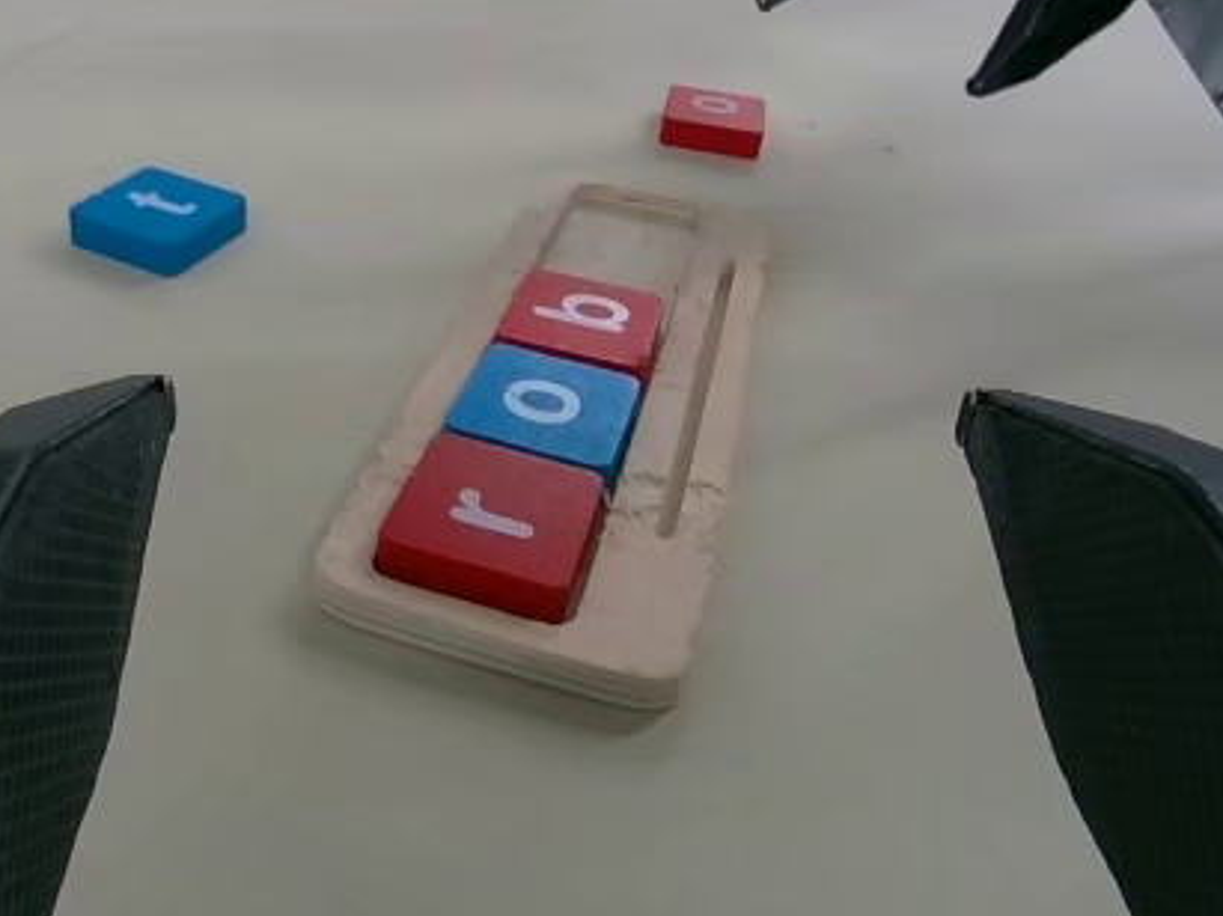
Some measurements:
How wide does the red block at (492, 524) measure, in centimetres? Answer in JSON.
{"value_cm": 3.5}
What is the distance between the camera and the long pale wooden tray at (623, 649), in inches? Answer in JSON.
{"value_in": 7.5}
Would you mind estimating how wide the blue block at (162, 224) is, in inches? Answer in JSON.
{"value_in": 1.5}
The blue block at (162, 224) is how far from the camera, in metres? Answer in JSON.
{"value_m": 0.292}
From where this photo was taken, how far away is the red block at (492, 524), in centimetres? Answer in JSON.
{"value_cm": 20.2}
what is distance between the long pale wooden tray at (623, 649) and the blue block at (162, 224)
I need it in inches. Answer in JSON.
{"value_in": 6.5}
